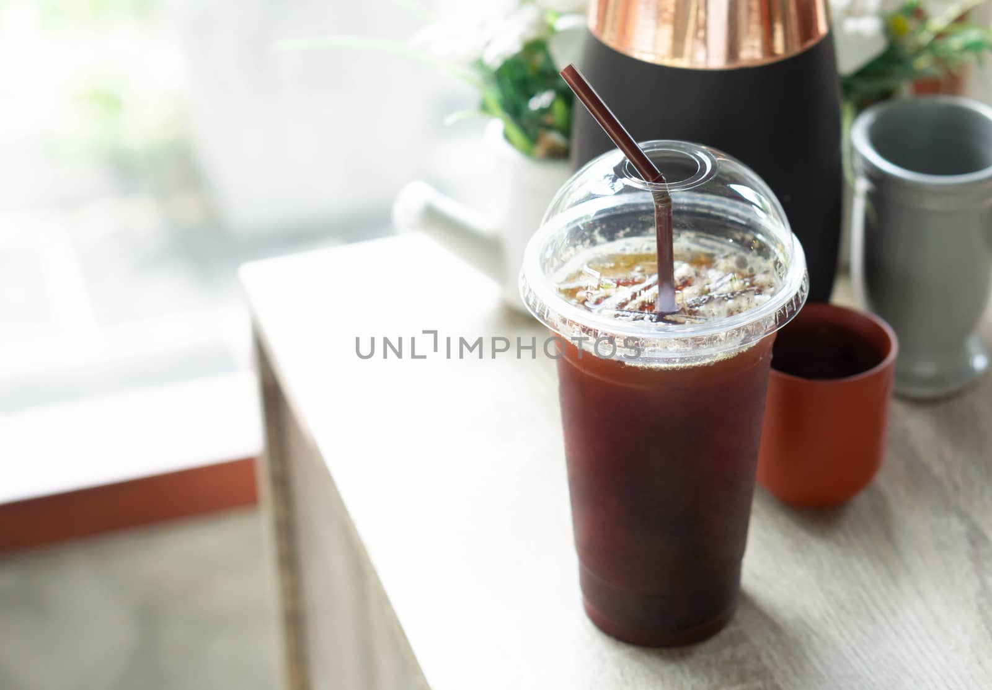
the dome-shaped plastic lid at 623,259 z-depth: 59 cm
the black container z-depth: 66 cm
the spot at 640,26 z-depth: 64 cm
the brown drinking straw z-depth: 55 cm
